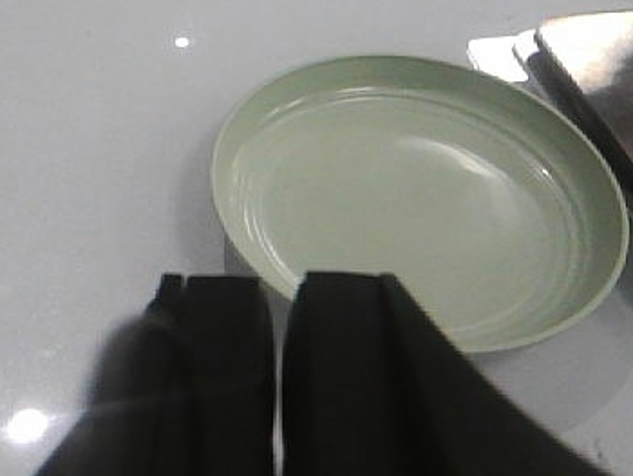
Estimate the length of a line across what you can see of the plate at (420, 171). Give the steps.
Real size ≈ 19.5 cm
Opposite edges: (219, 137), (625, 257)
Apparent size = √((625 - 219)² + (257 - 137)²) = 423 px
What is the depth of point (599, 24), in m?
0.519
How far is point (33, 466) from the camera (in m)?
0.330
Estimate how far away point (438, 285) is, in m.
0.402
